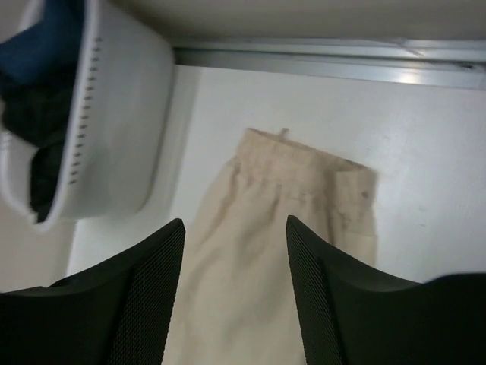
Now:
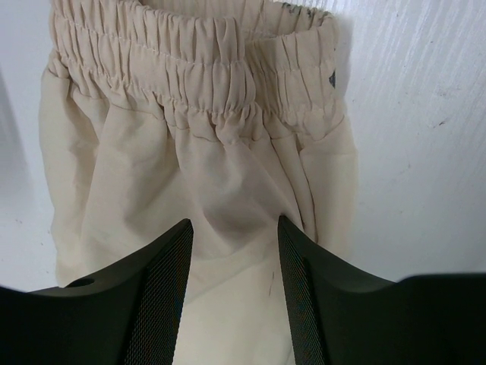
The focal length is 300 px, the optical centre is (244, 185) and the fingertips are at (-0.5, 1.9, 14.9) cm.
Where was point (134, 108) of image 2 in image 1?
[266, 184]
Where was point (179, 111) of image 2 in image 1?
[287, 187]
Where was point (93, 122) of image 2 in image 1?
[240, 188]
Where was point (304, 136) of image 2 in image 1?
[347, 221]
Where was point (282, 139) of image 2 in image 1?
[334, 219]
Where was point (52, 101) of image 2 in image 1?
[224, 176]
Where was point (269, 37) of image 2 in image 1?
[337, 170]
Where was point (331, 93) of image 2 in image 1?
[363, 201]
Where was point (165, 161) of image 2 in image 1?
[270, 212]
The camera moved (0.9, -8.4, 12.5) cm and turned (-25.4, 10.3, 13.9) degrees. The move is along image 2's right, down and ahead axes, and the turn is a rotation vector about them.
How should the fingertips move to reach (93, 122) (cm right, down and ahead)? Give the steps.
In image 1: (240, 188)
Lens distortion: small
Without the rotation = (240, 188) rotated by (25.4, -10.3, -13.9) degrees = (165, 54)
Disparity in x = 165 − 93 = 72 px
Pixels from centre = 165 − 244 = -79 px
Depth = (focal length × move right − pixels from centre × move ahead) ÷ disparity = (300 × 0.9 − (-79) × 12.5) ÷ 72 = (270 − (-987.5)) ÷ 72 = 1257.5 ÷ 72 = 17.5 cm
Right of the camera = (x − centre x) × depth ÷ focal length = (93 − 244) × 17.5 ÷ 300 = -8.8 cm
Down from the camera = (y − centre y) × depth ÷ focal length = (122 − 185) × 17.5 ÷ 300 = -3.7 cm
From the fingertips = (right, down, depth) − fingertips = (-8.8, -3.7, 17.5) − (-0.5, 1.9, 14.9) = (-8.3, -5.6, 2.6) cm
Is that point where the fingertips would close? no
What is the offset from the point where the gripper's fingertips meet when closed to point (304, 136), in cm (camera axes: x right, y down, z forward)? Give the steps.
In image 1: (347, 221)
Lens distortion: small
Without the rotation = (347, 221) rotated by (25.4, -10.3, -13.9) degrees = (283, 66)
Disparity in y = 66 − 136 = -70 px
Pixels from centre = 66 − 185 = -119 px
Depth = (focal length × move down − pixels from centre × move ahead) ÷ disparity = (300 × (-8.4) − (-119) × 12.5) ÷ (-70) = (-2520 − (-1487.5)) ÷ (-70) = -1032.5 ÷ (-70) = 14.8 cm
Right of the camera = (x − centre x) × depth ÷ focal length = (304 − 244) × 14.8 ÷ 300 = 3.0 cm
Down from the camera = (y − centre y) × depth ÷ focal length = (136 − 185) × 14.8 ÷ 300 = -2.4 cm
From the fingertips = (right, down, depth) − fingertips = (3.0, -2.4, 14.8) − (-0.5, 1.9, 14.9) = (3.5, -4.3, -0.1) cm
Is that point where the fingertips would close? no
